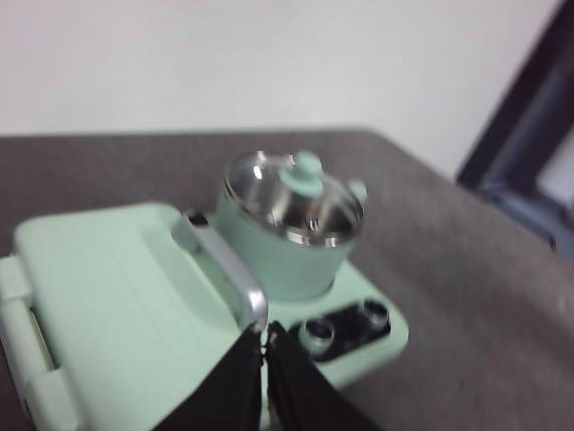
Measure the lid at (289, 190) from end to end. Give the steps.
True size: about 15.6 cm
Edges: (232, 162), (360, 226)
Size in the image = sqrt((360 - 232)^2 + (226 - 162)^2) = 143 px
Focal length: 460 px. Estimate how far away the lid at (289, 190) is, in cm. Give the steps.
Depth = focal length * true size / size in the image = 460 * 15.6 / 143 = 50.2 cm
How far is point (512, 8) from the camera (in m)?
1.235
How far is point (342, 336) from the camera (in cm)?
46.0
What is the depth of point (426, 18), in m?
1.066
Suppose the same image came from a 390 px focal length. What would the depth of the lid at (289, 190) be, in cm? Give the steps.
Depth = focal length * true size / size in the image = 390 * 15.6 / 143 = 42.5 cm
